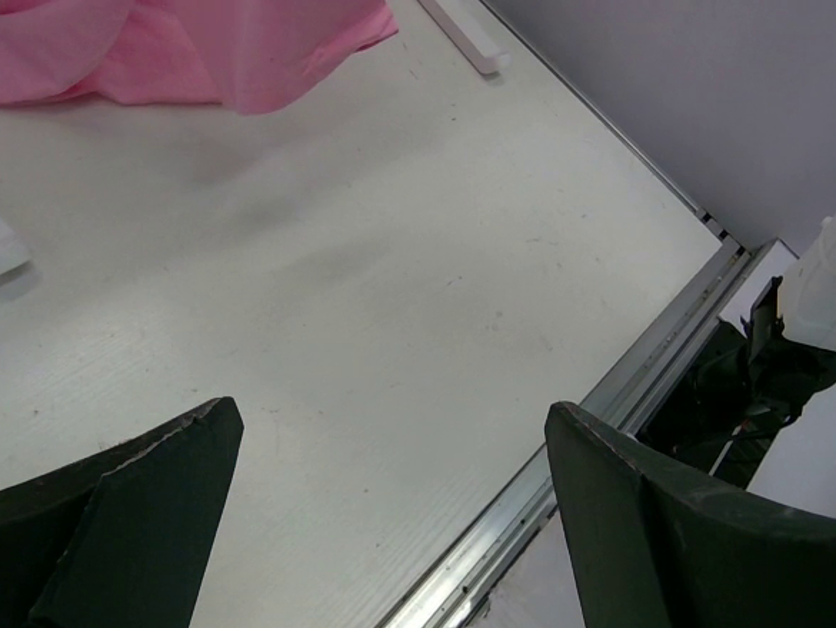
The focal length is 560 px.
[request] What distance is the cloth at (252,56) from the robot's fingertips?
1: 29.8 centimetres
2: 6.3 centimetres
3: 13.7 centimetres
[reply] 1
